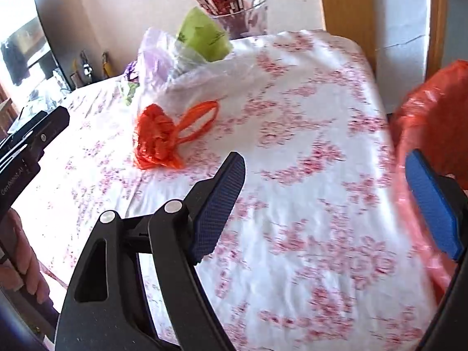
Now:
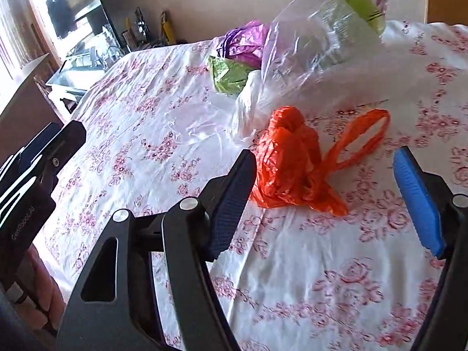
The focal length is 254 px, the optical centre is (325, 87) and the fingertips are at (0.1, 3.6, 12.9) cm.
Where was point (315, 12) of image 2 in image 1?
[159, 42]
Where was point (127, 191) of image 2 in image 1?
[73, 180]
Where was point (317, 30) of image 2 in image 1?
[164, 53]
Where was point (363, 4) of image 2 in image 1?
[210, 30]
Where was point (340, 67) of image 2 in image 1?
[184, 77]
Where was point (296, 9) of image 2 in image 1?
[150, 40]
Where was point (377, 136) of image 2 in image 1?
[211, 120]
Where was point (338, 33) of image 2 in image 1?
[173, 53]
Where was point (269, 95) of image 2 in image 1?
[147, 101]
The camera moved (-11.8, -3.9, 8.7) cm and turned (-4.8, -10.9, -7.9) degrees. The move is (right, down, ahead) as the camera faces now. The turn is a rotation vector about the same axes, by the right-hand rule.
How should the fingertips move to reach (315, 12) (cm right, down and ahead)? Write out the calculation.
Match in image 1: (159, 42)
Lens distortion: too large to triangulate
Estimated depth ≈ 16.2 cm
Right of the camera = (x - centre x) * depth / focal length = (315 - 325) * 16.2 / 254 = -0.6 cm
Down from the camera = (y - centre y) * depth / focal length = (12 - 87) * 16.2 / 254 = -4.8 cm
From the fingertips = (right, down, depth) - fingertips = (-0.6, -4.8, 16.2) - (0.1, 3.6, 12.9) = (-0.7, -8.4, 3.3) cm
Between the fingers? no
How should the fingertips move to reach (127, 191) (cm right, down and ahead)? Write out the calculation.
Match in image 1: (73, 180)
Lens distortion: large, but it has little effect on this depth
With the camera's turn undone = (73, 180) rotated by (4.8, 10.9, 7.9) degrees = (151, 119)
Disparity in y = 119 - 191 = -72 px
Pixels from centre = 119 - 87 = 32 px
Depth = (focal length * move down - pixels from centre * move ahead) / disparity = (254 * (-3.9) - 32 * 8.7) / (-72) = (-990.6 - 278.4) / (-72) = -1269 / (-72) = 17.6 cm
Right of the camera ≈ -19.4 cm
Down from the camera ≈ 10.2 cm
From the fingertips = (right, down, depth) - fingertips = (-19.4, 10.2, 17.6) - (0.1, 3.6, 12.9) = (-19.5, 6.6, 4.7) cm
Between the fingers? no
